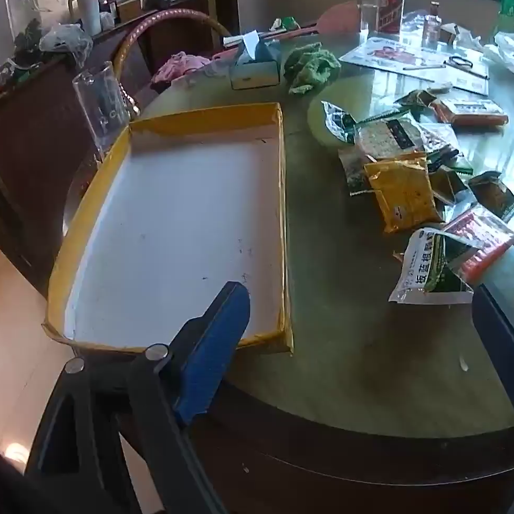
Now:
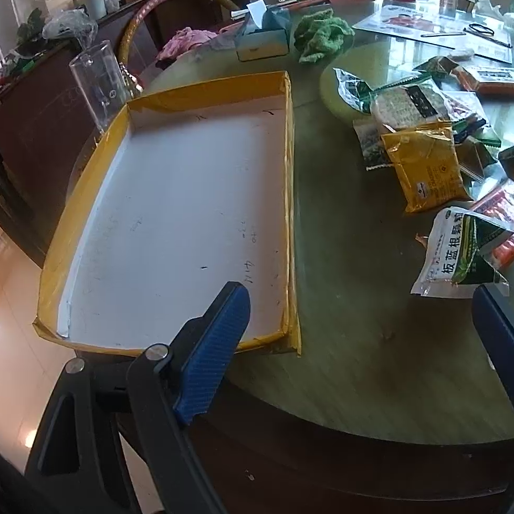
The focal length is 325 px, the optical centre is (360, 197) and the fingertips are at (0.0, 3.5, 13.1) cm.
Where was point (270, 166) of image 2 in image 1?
[263, 189]
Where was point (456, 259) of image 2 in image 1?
[427, 271]
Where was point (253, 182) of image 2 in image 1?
[245, 204]
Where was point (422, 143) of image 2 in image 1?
[400, 172]
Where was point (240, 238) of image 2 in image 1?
[237, 253]
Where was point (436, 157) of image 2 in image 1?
[411, 184]
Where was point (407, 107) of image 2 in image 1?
[387, 139]
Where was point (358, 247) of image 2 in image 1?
[341, 263]
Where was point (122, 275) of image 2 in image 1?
[124, 283]
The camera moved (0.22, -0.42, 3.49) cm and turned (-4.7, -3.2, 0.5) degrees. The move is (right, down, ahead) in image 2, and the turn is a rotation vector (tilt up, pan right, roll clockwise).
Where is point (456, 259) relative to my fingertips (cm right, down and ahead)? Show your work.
Same point in image 1: (427, 271)
Lens distortion: small
With the camera's turn undone = (427, 271) rotated by (4.7, 3.2, -0.5) degrees = (446, 244)
Shift in y = 244 - 259 = -15 px
Pixels from centre = 244 - 197 = 47 px
Depth = (focal length · move down - pixels from centre · move ahead) / shift = (325 · (-0.42) - 47 · 3.49) / (-15) = (-136.5 - 164.03) / (-15) = -300.53 / (-15) = 20.0 cm
Right of the camera ≈ 6.2 cm
Down from the camera ≈ 3.9 cm
From the fingertips = (right, down, depth) - fingertips = (6.2, 3.9, 20.0) - (0.0, 3.5, 13.1) = (6.2, 0.4, 6.9) cm
Would the fingertips close on that exact spot? no
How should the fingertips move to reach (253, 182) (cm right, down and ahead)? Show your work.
Same point in image 1: (245, 204)
Lens distortion: too large to triangulate
Depth ≈ 28.7 cm
Right of the camera ≈ -9.8 cm
Down from the camera ≈ -1.4 cm
From the fingertips = (right, down, depth) - fingertips = (-9.8, -1.4, 28.7) - (0.0, 3.5, 13.1) = (-9.8, -4.9, 15.6) cm
Would the fingertips close on that exact spot? no
